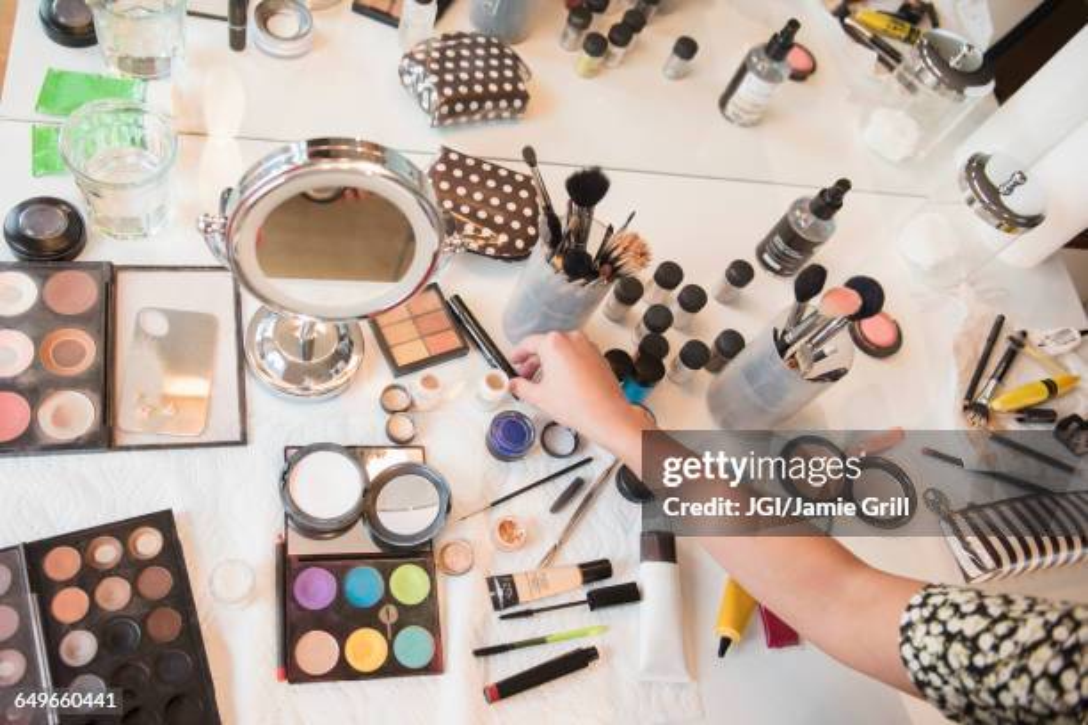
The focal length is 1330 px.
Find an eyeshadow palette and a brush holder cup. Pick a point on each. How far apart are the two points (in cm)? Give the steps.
Eyeshadow palette: pixel (361, 617), depth ≈ 87.1 cm
Brush holder cup: pixel (770, 384), depth ≈ 95.7 cm
Offset in the image plane ≈ 32.0 cm
Depth offset = 95.7 - 87.1 = 8.6 cm
Straight-line distance = √(offset in the image plane² + depth offset²) = √(32.0² + 8.6²) = 33.1 cm
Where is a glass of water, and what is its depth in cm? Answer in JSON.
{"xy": [121, 166], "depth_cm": 97.6}
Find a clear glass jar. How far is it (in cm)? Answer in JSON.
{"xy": [971, 219], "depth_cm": 111.0}
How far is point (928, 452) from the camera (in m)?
1.030
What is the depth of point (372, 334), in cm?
97.5
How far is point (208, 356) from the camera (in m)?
0.933
